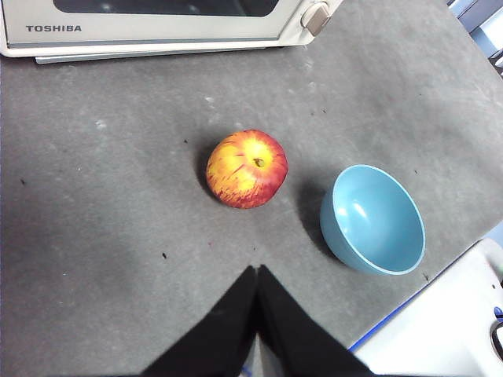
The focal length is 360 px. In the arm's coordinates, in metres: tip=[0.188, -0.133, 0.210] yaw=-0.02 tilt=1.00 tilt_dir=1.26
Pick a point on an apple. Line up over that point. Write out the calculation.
Apple: pixel (247, 168)
Spot straight below the gripper: (155, 358)
Error right in the picture ~ 0.046 m
Error up in the picture ~ 0.146 m
Picture right, in the arm's axes = (cos(yaw), sin(yaw)) = (cos(-0.02), sin(-0.02)) = (1.000, -0.020)
Picture up, in the arm's axes = (-sin(yaw), cos(yaw)) = (0.020, 1.000)
Move = error right * picture right + error up * picture up = 0.046 * (1.000, -0.020) + 0.146 * (0.020, 1.000) = (0.049, 0.145) m
Goal = tip + move = (0.188, -0.133) + (0.049, 0.145) = (0.237, 0.012) m
Length of the move = sqrt(0.049**2 + 0.145**2) = 0.153 m
Lined up to begin with (within 0.02 m)? 0.153 >= 0.02, so no
